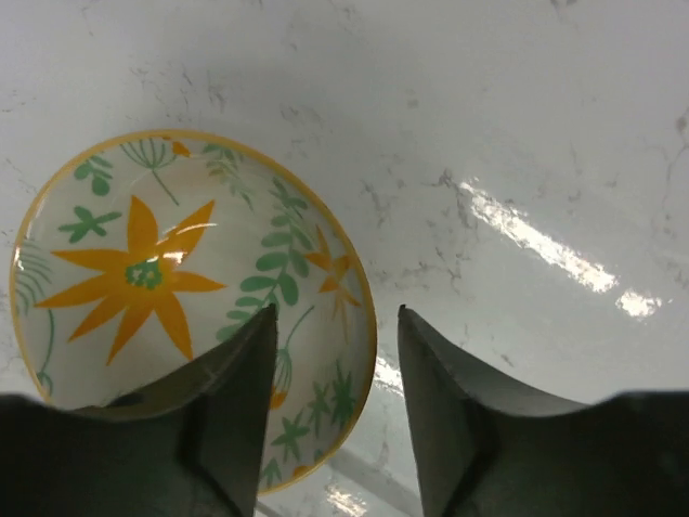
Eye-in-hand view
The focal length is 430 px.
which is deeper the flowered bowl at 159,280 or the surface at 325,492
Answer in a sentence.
That would be the surface at 325,492.
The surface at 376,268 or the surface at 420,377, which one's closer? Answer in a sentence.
It's the surface at 420,377.
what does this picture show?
a round white dish with an orange flower and green leaf pattern sits on a pale marbled surface, with dark gripper fingers in front of it.
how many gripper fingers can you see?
there are two gripper fingers in view.
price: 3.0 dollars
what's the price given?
the price is 3.0 dollars.
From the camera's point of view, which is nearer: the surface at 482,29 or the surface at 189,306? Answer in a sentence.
It's the surface at 482,29.
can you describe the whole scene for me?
a light, shiny surface with grey marbling fills most of the view, with bright reflections on the right side. on the left is a round floral dish with a yellowish rim, and two dark gripper fingers reach in from the bottom, overlapping part of it.
